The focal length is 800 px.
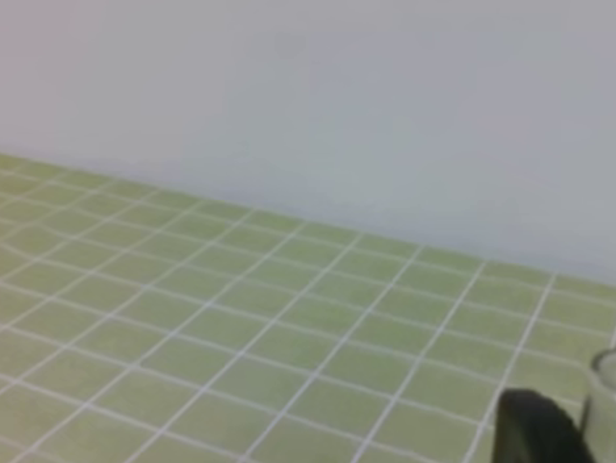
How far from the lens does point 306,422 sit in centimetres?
40.1

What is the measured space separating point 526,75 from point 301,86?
16.3 centimetres

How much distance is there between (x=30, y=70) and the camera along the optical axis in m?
0.73

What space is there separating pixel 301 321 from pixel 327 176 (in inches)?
6.34

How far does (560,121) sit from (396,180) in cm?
12.4

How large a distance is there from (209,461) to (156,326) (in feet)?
0.43

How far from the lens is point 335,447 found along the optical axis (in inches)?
15.13

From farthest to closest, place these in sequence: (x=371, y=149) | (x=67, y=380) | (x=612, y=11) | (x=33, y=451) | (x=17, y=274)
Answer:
(x=371, y=149) → (x=17, y=274) → (x=612, y=11) → (x=67, y=380) → (x=33, y=451)

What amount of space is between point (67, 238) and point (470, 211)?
299 mm

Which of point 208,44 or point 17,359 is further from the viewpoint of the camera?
point 208,44

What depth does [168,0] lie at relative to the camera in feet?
2.06

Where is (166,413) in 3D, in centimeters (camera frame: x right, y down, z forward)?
(-7.3, 9.4, 40.7)

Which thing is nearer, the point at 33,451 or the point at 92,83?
the point at 33,451

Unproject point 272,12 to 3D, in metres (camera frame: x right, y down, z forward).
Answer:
(-0.026, -0.157, 0.589)

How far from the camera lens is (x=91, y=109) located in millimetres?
709

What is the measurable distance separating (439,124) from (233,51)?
0.555 ft

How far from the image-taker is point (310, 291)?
0.53 meters

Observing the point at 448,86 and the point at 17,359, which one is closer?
the point at 17,359

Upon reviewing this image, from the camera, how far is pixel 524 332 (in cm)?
48.6

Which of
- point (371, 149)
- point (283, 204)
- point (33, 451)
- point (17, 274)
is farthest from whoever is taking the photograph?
point (283, 204)

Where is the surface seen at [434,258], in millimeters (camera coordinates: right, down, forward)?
(91, 19, 576)

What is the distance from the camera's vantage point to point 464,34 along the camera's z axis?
20.92 inches

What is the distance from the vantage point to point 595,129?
0.52 meters
